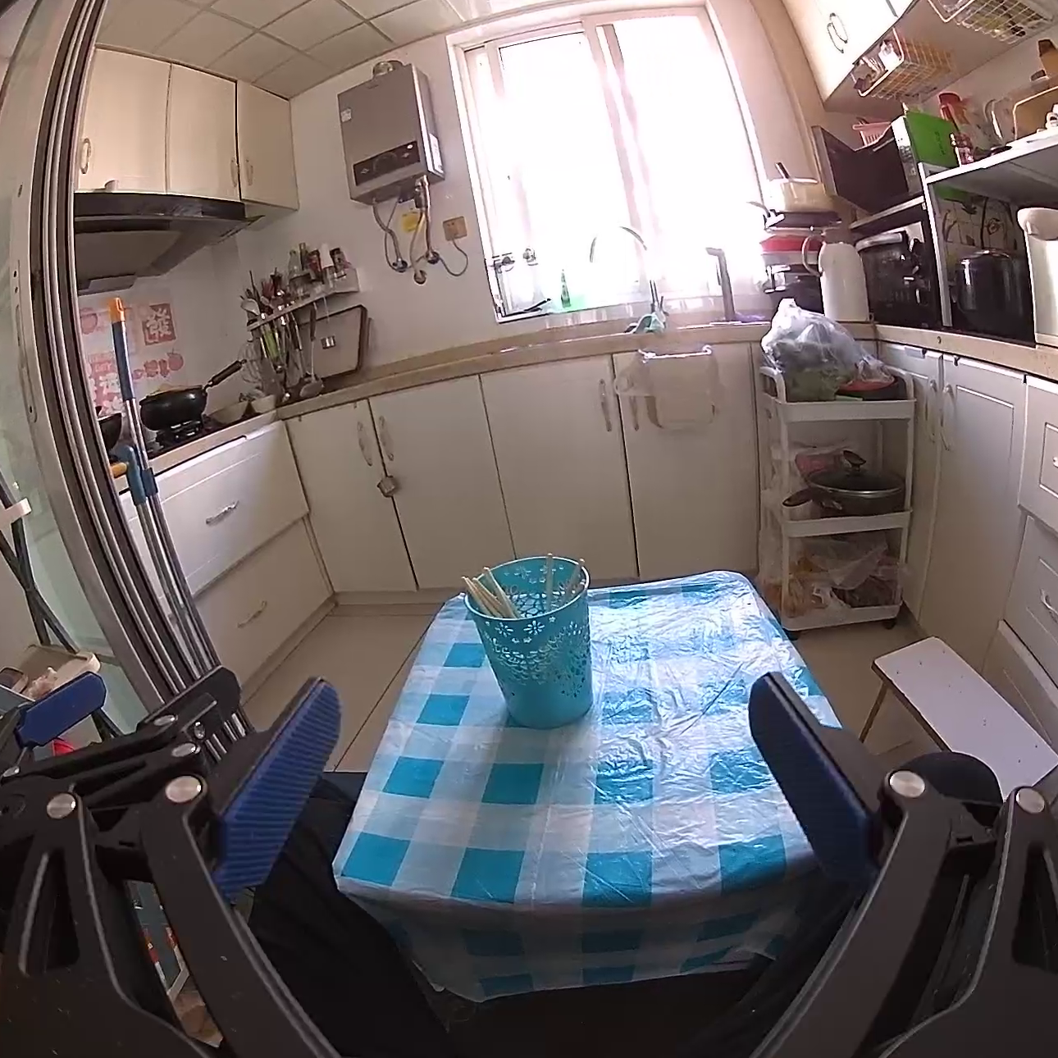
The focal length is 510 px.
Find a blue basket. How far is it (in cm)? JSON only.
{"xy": [538, 652], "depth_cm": 48.0}
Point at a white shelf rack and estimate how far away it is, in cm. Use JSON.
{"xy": [780, 415], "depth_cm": 99.8}
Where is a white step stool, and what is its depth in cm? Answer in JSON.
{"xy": [957, 708], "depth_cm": 55.7}
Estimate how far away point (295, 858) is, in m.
0.37
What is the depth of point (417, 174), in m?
1.42
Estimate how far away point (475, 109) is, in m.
1.45
